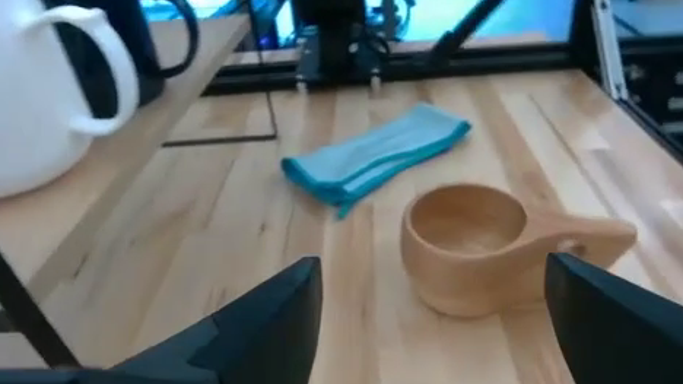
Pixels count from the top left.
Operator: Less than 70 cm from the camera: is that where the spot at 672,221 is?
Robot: yes
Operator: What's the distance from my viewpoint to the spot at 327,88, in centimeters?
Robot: I'd estimate 71 cm.
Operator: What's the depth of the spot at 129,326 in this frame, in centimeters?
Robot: 37 cm.
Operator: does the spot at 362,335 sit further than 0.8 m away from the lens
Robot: no
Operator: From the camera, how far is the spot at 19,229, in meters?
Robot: Depth: 0.22 m.
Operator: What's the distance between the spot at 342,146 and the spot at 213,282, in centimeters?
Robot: About 21 cm apart.
